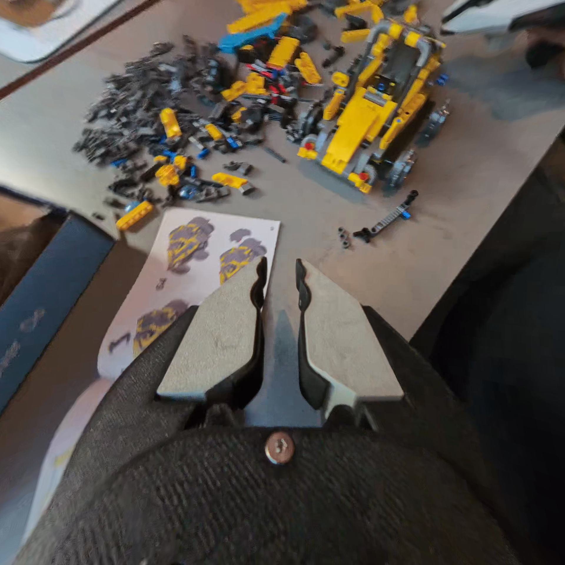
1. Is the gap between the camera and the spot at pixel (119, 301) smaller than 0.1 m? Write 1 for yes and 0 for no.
0
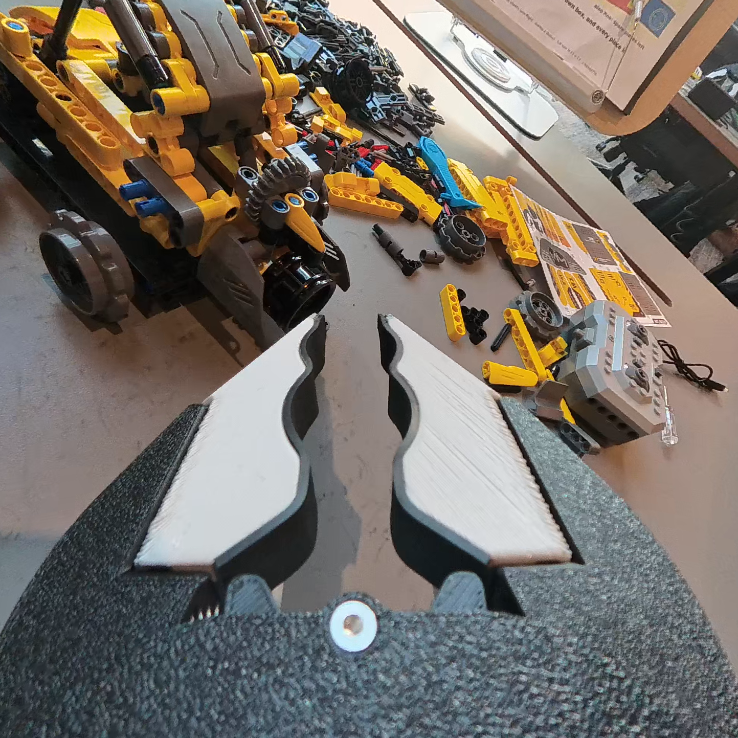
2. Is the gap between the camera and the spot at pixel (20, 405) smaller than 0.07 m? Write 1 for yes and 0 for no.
0
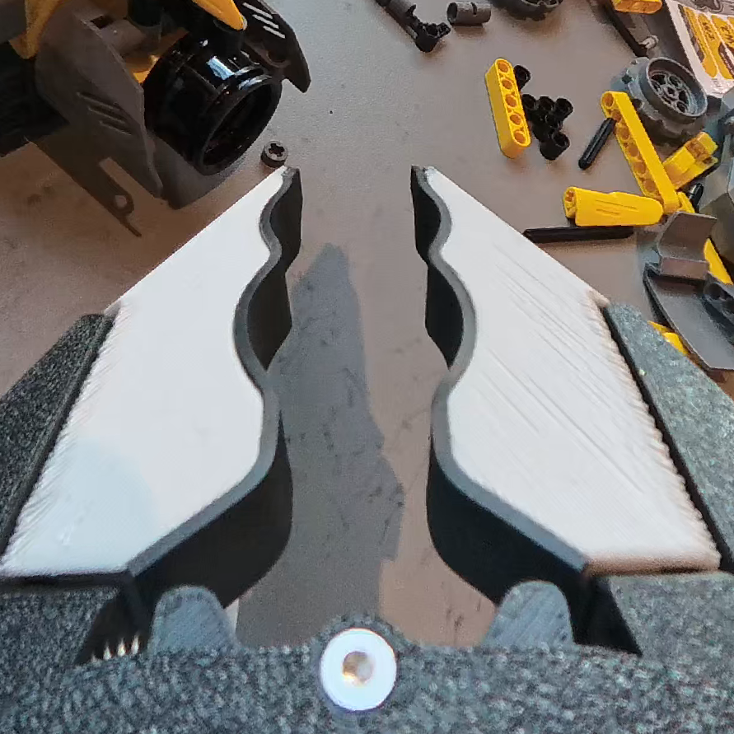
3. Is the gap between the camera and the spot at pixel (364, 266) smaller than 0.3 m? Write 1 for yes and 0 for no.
1
